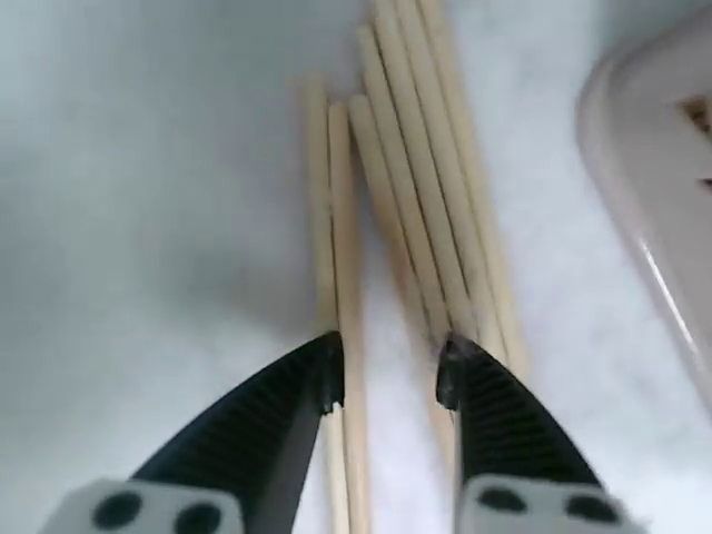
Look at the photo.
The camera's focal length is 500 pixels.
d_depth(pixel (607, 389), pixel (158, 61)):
26 millimeters
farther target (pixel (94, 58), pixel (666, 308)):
pixel (666, 308)
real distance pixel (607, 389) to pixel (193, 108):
134 millimeters
